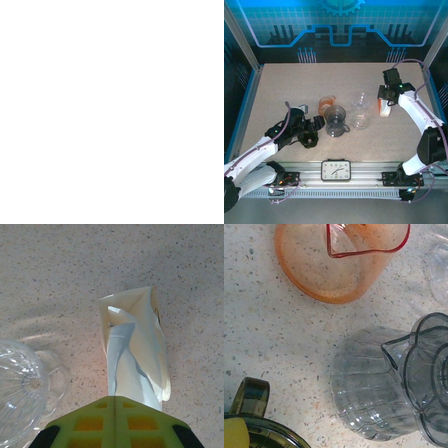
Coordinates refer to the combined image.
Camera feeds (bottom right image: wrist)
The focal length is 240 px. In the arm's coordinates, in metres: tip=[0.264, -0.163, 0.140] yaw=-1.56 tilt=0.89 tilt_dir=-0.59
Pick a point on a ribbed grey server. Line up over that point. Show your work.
Ribbed grey server: at (369, 388)
Spot straight below the gripper: (276, 414)
Error right in the image ≈ 0.052 m
Error up in the image ≈ 0.020 m
Image right, in the arm's axes = (cos(yaw), sin(yaw)) = (cos(-1.56), sin(-1.56)) = (0.011, -1.000)
Image up, in the arm's axes = (-sin(yaw), cos(yaw)) = (1.000, 0.011)
Move = error right * image right + error up * image up = 0.052 * (0.011, -1.000) + 0.020 * (1.000, 0.011) = (0.021, -0.052) m
New position = tip + move = (0.264, -0.163) + (0.021, -0.052) = (0.285, -0.215) m
Length of the move = sqrt(0.021^2 + (-0.052)^2) = 0.056 m
Lined up to begin with (within 0.02 m)? 0.056 >= 0.02, so no
